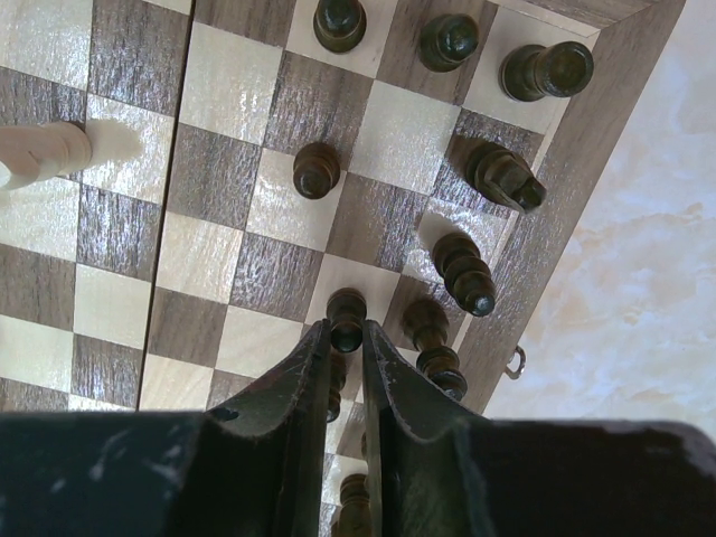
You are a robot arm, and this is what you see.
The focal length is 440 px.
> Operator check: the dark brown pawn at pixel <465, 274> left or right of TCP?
right
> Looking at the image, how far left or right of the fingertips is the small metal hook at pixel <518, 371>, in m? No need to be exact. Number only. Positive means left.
-0.07
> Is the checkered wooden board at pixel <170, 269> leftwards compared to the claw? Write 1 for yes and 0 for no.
1
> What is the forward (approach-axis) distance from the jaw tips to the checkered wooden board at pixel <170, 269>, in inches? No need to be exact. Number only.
1
